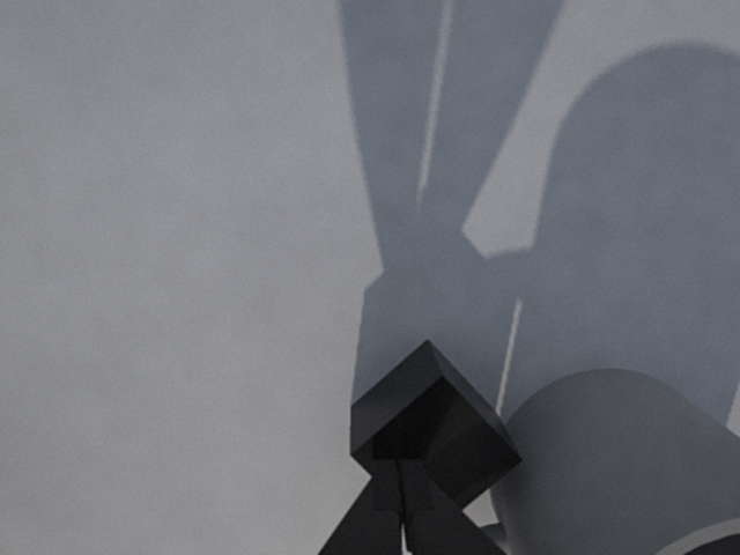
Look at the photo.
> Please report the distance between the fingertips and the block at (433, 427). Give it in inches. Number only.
0.6
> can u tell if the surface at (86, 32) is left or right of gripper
left
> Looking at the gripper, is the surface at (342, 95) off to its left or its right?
left
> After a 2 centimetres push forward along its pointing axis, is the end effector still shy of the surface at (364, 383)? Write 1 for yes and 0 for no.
1
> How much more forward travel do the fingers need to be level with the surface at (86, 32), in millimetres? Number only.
34
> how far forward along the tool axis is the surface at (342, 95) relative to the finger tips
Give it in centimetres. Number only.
3.4
